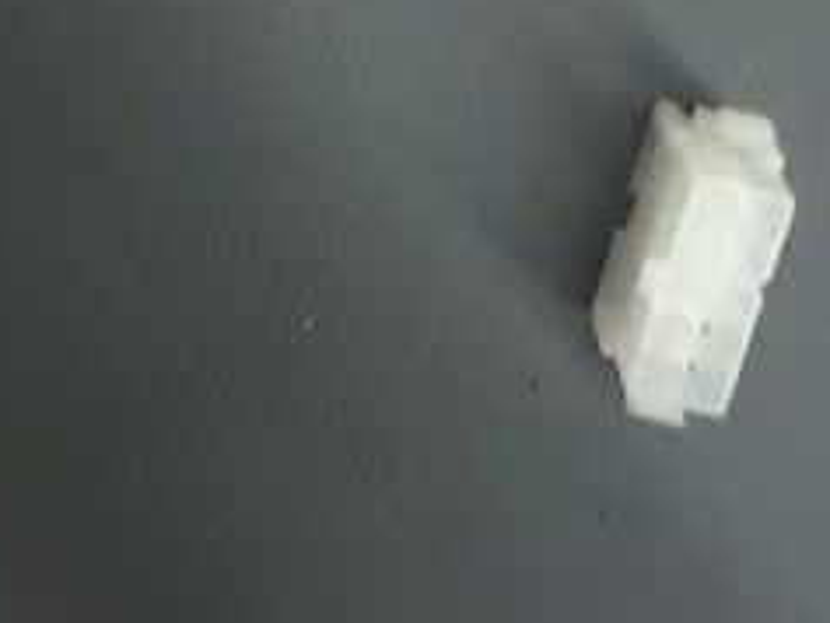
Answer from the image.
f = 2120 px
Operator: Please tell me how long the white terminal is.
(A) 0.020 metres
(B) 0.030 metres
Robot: B
